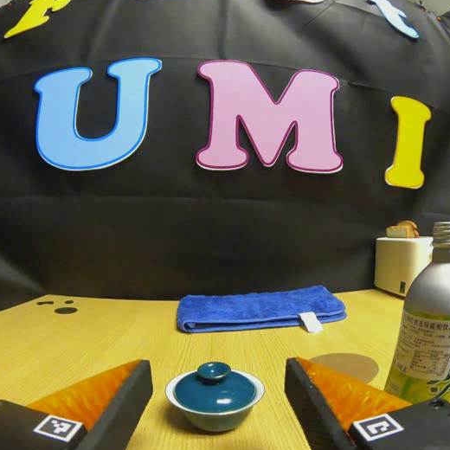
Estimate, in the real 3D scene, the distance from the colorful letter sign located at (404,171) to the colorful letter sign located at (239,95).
Best guess: 51.6 centimetres.

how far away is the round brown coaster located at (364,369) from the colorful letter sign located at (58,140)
Close to 78.5 centimetres.

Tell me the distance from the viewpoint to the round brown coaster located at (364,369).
The camera is 27.2 centimetres from the round brown coaster located at (364,369).

